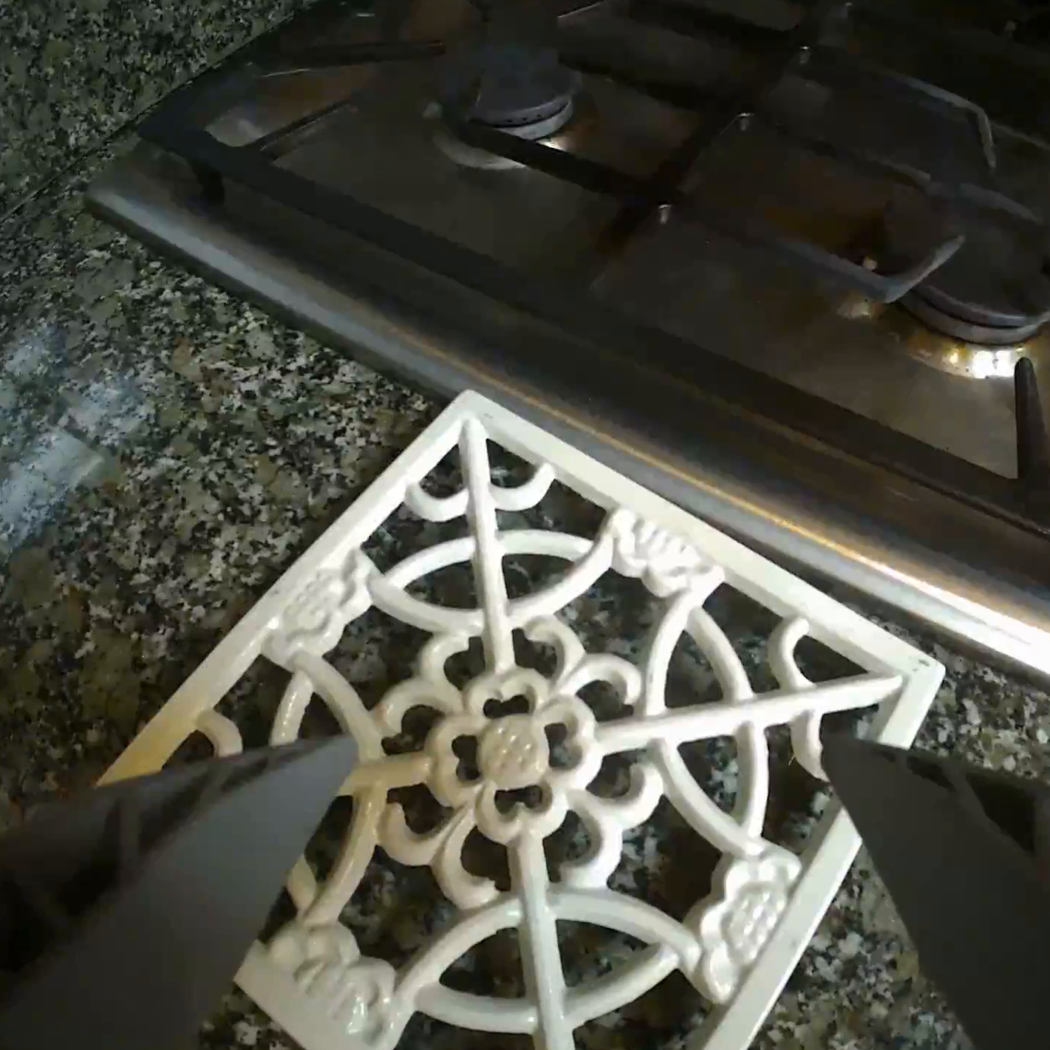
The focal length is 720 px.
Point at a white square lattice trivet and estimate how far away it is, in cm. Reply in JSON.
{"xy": [347, 1005], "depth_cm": 15.7}
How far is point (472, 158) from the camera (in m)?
0.296
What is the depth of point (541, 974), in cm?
16.0
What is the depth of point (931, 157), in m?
0.294
